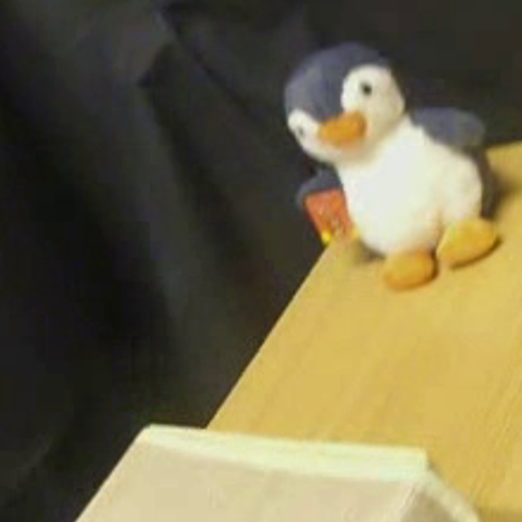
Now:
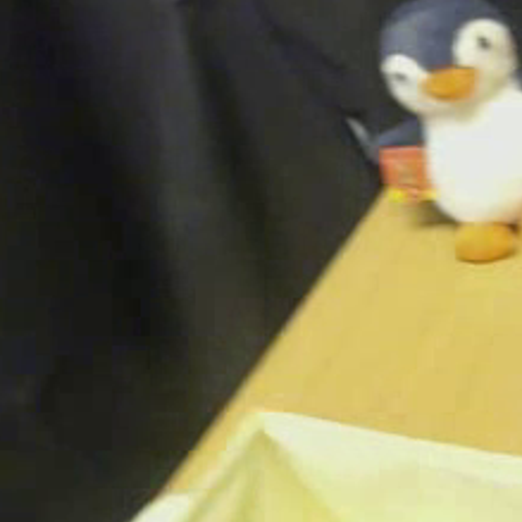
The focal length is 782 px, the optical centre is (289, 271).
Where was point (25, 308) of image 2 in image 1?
[34, 375]
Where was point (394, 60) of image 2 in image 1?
[294, 115]
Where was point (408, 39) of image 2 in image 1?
[302, 94]
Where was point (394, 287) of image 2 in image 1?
[335, 323]
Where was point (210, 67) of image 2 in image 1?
[179, 140]
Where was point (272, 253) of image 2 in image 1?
[260, 310]
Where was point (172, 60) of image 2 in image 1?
[141, 137]
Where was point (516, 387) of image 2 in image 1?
[434, 399]
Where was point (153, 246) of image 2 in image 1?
[150, 309]
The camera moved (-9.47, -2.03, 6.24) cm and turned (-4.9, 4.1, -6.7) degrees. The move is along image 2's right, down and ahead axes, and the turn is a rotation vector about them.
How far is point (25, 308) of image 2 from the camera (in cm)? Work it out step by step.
Match in image 1: (34, 375)
Lens distortion: too large to triangulate
Estimated depth: about 84.1 cm
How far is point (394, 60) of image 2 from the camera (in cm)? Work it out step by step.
Match in image 1: (294, 115)
Lens distortion: too large to triangulate
Estimated depth: about 53.1 cm
